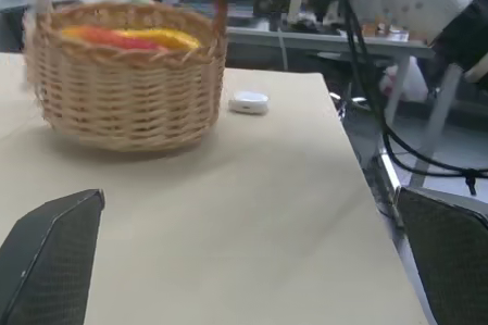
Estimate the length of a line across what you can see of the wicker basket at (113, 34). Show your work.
True size ≈ 19.4 cm
Edges: (27, 20), (225, 52)
Size in the image = √((225 − 27)² + (52 − 20)²) = 201 px
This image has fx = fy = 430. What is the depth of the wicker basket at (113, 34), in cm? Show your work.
Distance from the camera = focal length × true size ÷ size in the image = 430 × 19.4 ÷ 201 = 41.5 cm
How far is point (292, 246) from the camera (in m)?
0.324
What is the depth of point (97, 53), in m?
0.375
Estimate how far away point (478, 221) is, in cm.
7.3
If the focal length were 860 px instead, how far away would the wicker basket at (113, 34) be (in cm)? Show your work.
Distance from the camera = focal length × true size ÷ size in the image = 860 × 19.4 ÷ 201 = 83.0 cm
